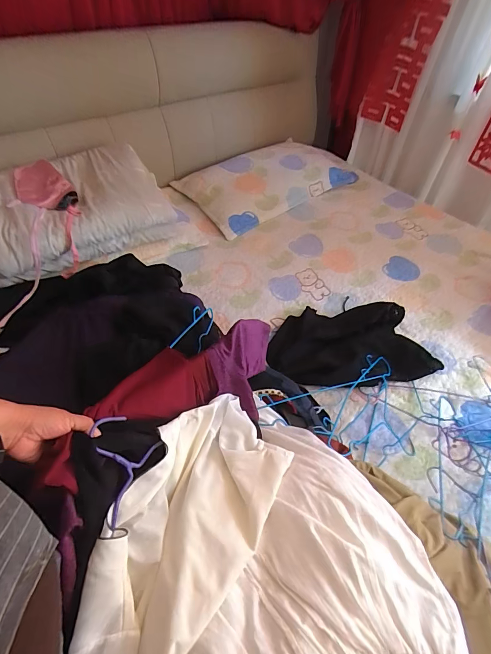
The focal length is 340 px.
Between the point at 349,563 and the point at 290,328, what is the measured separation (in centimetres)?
63.9

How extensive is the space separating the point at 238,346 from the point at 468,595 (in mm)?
541

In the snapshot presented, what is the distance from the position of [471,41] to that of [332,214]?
83.0 cm

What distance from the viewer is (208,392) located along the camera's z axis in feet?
2.190

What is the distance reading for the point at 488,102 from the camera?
4.645 feet

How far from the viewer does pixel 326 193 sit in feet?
5.217

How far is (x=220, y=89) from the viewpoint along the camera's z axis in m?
1.538

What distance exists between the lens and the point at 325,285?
3.949 feet

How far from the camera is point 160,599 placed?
0.470 metres

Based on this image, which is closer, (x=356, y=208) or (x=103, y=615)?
(x=103, y=615)

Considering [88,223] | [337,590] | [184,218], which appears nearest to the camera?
[337,590]

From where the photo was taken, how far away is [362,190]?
5.366ft

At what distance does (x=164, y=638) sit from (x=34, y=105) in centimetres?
158.1

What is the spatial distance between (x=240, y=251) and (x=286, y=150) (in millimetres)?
669

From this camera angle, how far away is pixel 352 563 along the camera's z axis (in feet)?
1.678

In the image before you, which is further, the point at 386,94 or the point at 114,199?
the point at 386,94

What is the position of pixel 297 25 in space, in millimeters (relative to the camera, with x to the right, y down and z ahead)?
(234, -1347, 1565)

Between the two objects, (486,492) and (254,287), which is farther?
(254,287)

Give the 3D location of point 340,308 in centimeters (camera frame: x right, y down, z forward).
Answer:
(30.9, -5.9, 112.7)

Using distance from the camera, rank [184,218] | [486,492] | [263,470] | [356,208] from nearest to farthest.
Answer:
1. [263,470]
2. [486,492]
3. [184,218]
4. [356,208]

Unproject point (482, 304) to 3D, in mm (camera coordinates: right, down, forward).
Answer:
(781, -73, 1147)

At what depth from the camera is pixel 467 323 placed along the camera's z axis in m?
1.091

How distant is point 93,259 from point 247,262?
52.7 cm
